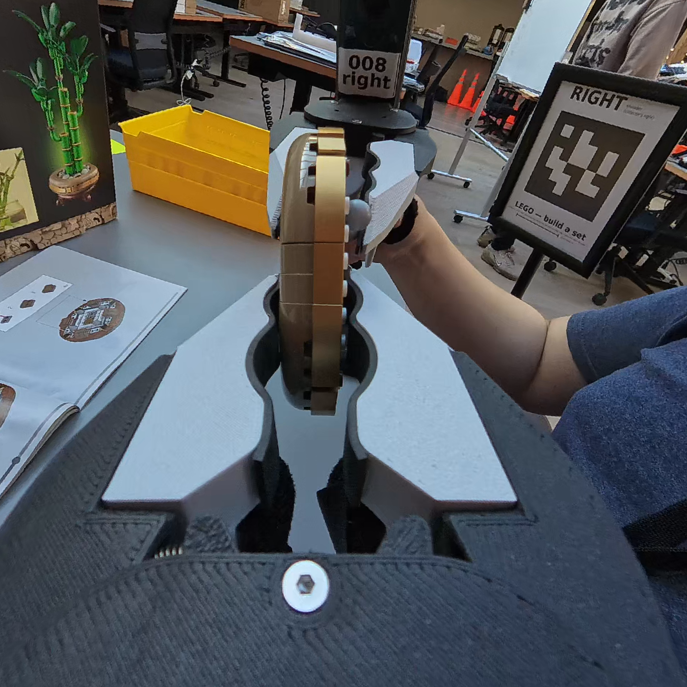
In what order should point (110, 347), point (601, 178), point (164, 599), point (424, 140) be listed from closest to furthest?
point (164, 599)
point (424, 140)
point (110, 347)
point (601, 178)

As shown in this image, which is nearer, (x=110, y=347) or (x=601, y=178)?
(x=110, y=347)

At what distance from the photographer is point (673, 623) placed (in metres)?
0.192

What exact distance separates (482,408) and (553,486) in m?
0.018

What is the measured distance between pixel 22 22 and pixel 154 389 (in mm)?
467

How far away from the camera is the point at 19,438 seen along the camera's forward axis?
0.279m

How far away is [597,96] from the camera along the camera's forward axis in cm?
66.9

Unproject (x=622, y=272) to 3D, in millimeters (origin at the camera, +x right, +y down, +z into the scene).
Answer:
(1828, -492, 2729)

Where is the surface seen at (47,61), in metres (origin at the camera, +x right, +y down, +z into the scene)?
(-0.301, -0.286, 0.356)

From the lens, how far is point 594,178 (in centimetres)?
70.9

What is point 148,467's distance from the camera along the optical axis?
6.9cm

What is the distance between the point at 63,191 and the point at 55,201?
16 mm

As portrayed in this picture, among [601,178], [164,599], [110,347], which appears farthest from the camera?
[601,178]

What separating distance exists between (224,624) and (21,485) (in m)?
0.315

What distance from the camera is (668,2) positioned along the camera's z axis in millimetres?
1404

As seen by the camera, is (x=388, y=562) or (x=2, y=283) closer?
(x=388, y=562)

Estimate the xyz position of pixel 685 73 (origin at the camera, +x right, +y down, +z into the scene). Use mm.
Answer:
(1876, -1508, 2206)

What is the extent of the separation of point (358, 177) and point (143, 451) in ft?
0.692

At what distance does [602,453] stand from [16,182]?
576mm

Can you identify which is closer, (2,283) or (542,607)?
(542,607)

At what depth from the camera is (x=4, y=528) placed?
6.0 cm

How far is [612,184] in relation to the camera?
0.688 meters

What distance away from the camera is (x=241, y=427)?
77mm
